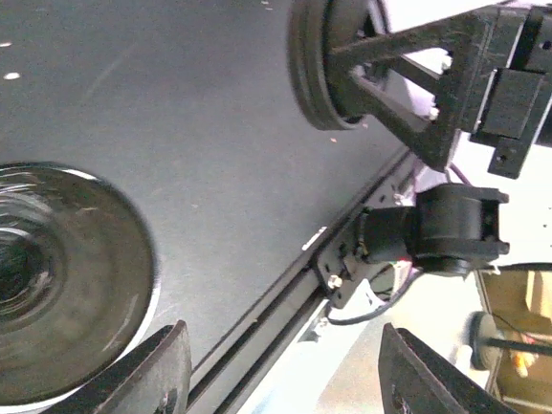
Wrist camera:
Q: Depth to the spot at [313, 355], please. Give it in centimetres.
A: I'd say 37.0 centimeters.
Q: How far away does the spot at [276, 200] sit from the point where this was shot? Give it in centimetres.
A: Maybe 35.4 centimeters.
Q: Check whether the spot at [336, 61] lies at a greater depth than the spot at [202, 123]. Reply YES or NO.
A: NO
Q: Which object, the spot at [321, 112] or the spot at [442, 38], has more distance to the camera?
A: the spot at [321, 112]
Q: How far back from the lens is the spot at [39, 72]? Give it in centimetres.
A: The camera is 22.4 centimeters from the spot at [39, 72].
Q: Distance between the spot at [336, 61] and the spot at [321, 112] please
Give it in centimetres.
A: Estimated: 3.2 centimeters.
